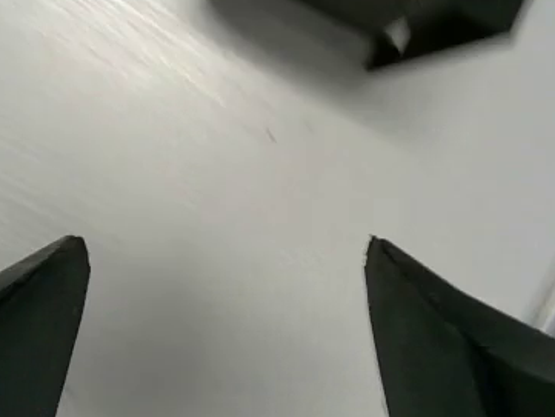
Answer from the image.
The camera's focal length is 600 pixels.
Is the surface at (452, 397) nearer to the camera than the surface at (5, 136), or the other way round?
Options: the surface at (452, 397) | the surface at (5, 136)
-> the surface at (452, 397)
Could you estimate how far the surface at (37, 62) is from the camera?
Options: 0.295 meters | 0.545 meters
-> 0.295 meters
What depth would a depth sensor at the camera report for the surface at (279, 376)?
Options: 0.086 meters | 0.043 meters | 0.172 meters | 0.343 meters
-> 0.343 meters
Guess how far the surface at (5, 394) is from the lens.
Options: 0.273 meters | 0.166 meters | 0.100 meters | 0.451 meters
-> 0.100 meters
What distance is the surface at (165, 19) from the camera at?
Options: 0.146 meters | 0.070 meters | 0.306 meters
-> 0.306 meters
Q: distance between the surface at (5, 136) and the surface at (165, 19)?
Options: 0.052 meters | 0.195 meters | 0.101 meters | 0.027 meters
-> 0.101 meters
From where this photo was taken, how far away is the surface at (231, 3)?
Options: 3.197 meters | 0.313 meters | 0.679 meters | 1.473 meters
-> 0.313 meters
